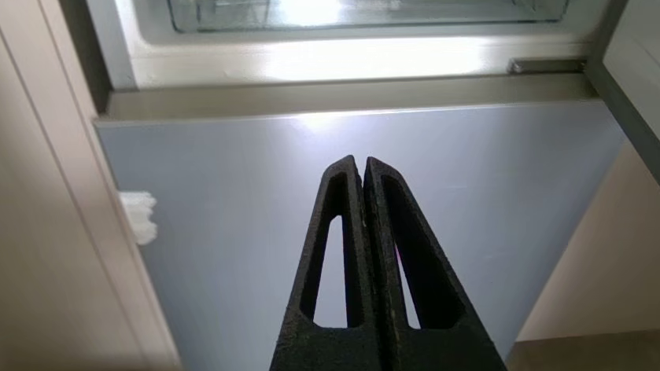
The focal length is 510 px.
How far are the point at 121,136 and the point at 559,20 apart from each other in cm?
50.9

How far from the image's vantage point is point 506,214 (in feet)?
2.28

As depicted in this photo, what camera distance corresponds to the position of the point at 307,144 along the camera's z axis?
571mm

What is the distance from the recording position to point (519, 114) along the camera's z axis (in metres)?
0.58

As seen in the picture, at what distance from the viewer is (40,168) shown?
26.08 inches

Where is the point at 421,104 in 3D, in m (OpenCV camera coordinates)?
(0.100, -0.090, 0.562)

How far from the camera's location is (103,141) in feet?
1.77

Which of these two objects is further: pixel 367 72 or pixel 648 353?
pixel 648 353

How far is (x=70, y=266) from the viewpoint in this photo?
800 millimetres

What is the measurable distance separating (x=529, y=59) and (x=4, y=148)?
2.158 ft

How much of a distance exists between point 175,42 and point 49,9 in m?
0.13

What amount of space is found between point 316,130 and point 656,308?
0.92 meters

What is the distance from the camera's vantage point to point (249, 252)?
2.254 feet

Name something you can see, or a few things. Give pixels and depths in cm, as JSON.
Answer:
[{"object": "fridge drawer", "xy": [364, 1], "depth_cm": 56.0}]

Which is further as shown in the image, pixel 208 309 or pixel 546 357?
pixel 546 357

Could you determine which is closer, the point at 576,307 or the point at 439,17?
the point at 439,17

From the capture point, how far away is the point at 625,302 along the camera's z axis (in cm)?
103.4

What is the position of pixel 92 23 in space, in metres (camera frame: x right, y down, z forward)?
(-0.259, -0.177, 0.548)
